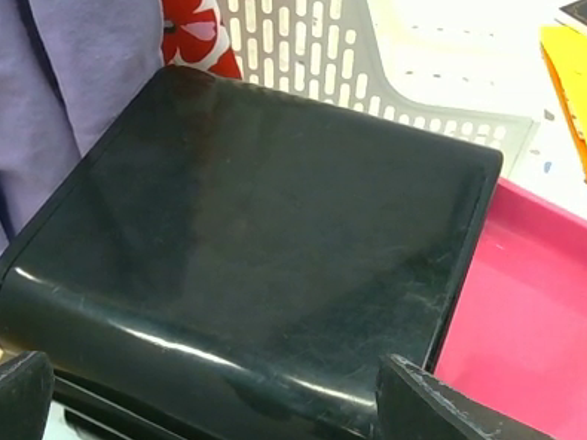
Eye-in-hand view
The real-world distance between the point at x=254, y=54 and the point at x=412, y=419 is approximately 0.379 m.
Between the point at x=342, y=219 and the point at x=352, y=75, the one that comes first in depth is the point at x=342, y=219.
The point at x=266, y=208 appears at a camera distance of 0.266 m.
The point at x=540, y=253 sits 0.319 m from the camera.
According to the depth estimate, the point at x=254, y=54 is 0.453 m from the camera.
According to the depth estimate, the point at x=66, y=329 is 0.235 m from the camera.
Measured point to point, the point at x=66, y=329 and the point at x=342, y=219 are 0.129 m apart.
